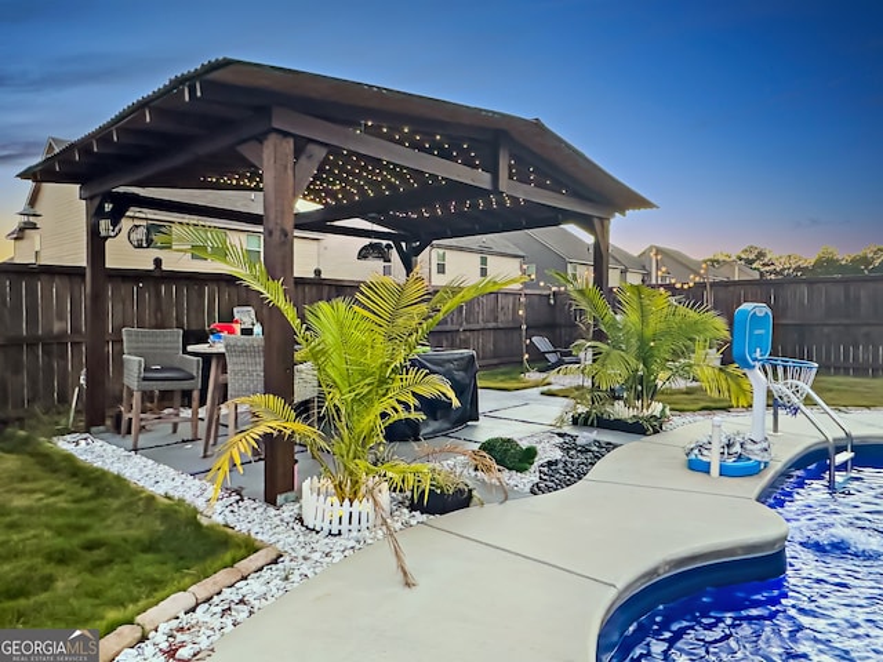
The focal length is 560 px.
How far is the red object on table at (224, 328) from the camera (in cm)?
590.2
